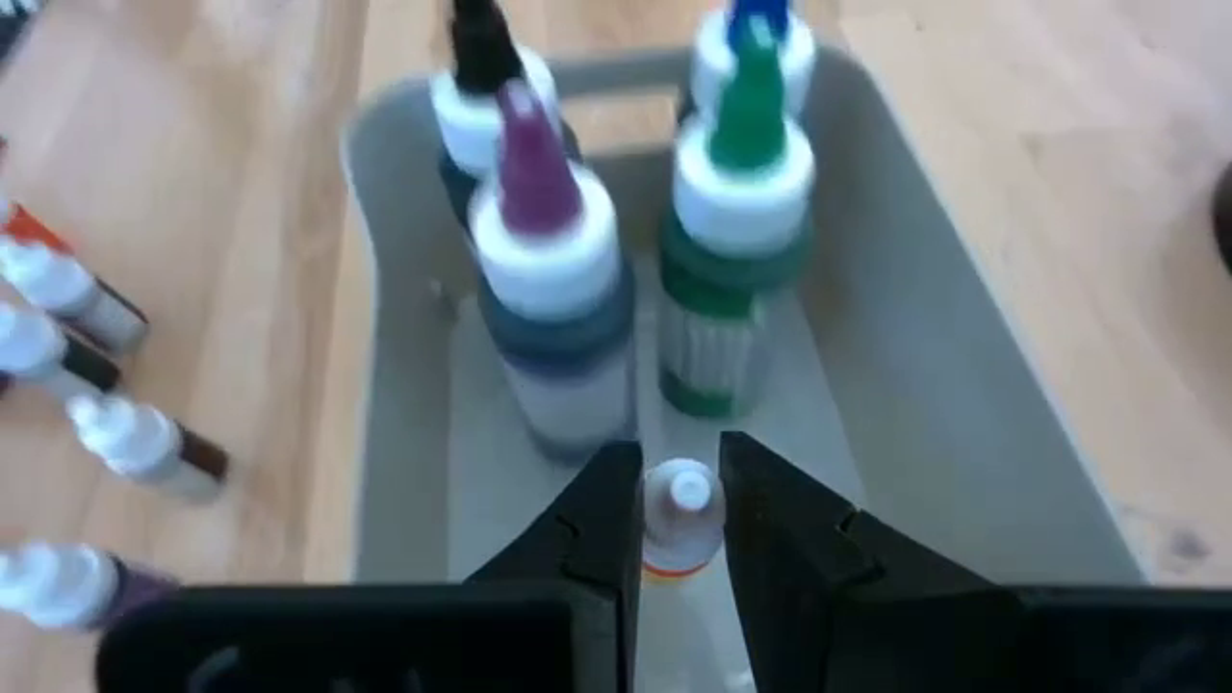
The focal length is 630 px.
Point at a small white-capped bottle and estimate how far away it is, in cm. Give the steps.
Pixel: (151, 451)
Edge pixels: (68, 407), (219, 483)
Size in the image = √((219 − 68)² + (483 − 407)²) = 169 px
Physical size ≈ 4.5 cm
Distance from the camera = focal length × physical size ÷ size in the image = 630 × 4.5 ÷ 169 = 16.8 cm
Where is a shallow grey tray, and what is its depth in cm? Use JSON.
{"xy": [905, 410], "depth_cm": 16.0}
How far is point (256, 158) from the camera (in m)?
0.27
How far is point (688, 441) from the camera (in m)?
0.19
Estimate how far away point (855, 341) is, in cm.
18.3
